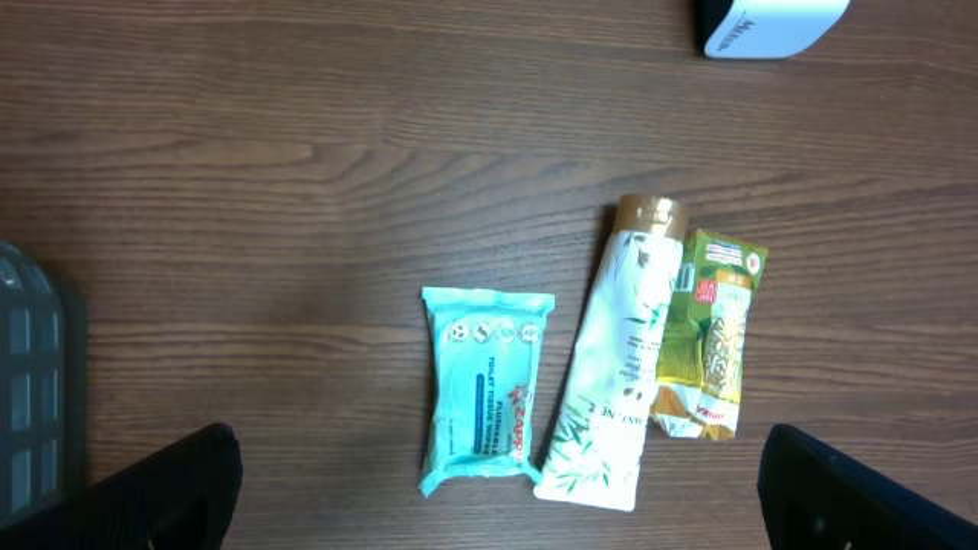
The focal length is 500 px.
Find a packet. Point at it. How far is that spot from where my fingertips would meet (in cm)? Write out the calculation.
Where the fingertips would meet: at (487, 452), depth ≈ 9.5 cm
Packet: at (486, 323), depth ≈ 31.9 cm
Ahead = object depth − fingertip depth = 31.9 − 9.5 = 22.4 cm
Right of the fingertips ≈ -0.3 cm
Down from the fingertips ≈ -0.4 cm
Total distance = √(ahead² + right² + down²) = √(22.4² + (-0.3)² + (-0.4)²) = 22.4 cm
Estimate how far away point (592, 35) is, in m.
0.375
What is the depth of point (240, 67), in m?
0.335
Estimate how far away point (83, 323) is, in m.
0.305
